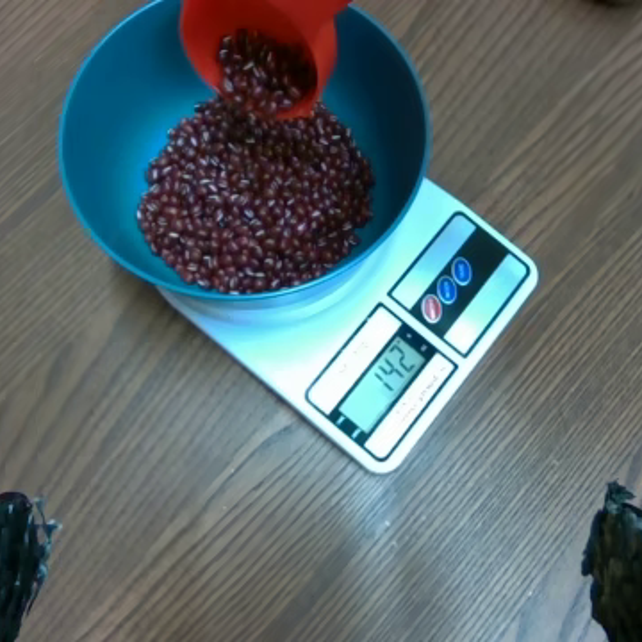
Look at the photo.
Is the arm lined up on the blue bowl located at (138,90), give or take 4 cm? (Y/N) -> N
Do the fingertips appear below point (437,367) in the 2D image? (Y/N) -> Y.
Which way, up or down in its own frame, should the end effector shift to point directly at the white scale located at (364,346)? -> You'd move down.
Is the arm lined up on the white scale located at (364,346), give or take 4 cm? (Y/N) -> N
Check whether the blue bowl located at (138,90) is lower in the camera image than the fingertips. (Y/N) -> N.
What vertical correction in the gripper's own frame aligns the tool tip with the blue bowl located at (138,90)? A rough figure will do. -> It's 5 cm up.
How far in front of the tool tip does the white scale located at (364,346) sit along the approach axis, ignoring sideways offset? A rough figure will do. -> About 20 cm.
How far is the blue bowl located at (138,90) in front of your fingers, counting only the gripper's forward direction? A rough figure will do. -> Estimated 25 cm.
